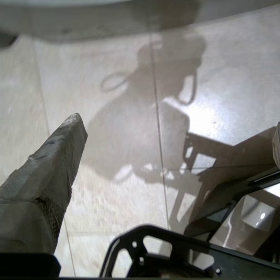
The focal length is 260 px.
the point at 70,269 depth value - 95 cm
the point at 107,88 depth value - 75 cm
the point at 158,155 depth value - 79 cm
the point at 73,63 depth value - 75 cm
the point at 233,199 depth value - 52 cm
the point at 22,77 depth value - 78 cm
